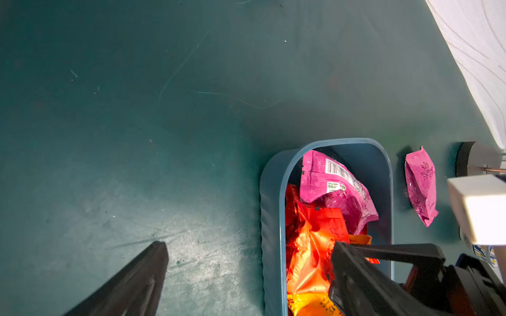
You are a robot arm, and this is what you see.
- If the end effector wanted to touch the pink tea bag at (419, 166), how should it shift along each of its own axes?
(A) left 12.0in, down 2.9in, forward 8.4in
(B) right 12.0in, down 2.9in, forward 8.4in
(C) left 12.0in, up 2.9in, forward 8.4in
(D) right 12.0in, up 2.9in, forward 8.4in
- (B) right 12.0in, down 2.9in, forward 8.4in
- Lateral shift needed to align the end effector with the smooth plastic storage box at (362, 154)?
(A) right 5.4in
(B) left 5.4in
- (A) right 5.4in
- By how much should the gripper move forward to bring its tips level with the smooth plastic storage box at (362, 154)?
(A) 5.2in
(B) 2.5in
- (A) 5.2in
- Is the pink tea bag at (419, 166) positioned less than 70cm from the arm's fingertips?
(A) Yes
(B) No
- (A) Yes
